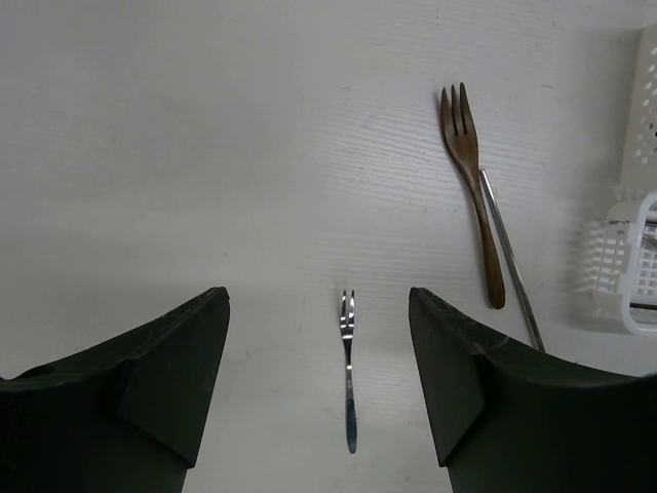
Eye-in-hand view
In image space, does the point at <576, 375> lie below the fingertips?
Yes.
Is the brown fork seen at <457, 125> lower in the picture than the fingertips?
No.
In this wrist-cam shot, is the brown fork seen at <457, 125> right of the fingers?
yes
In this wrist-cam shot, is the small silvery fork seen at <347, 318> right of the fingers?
yes
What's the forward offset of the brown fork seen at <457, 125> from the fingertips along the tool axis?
0.165m or so.
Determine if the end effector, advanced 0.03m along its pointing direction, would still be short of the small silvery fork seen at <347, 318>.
yes
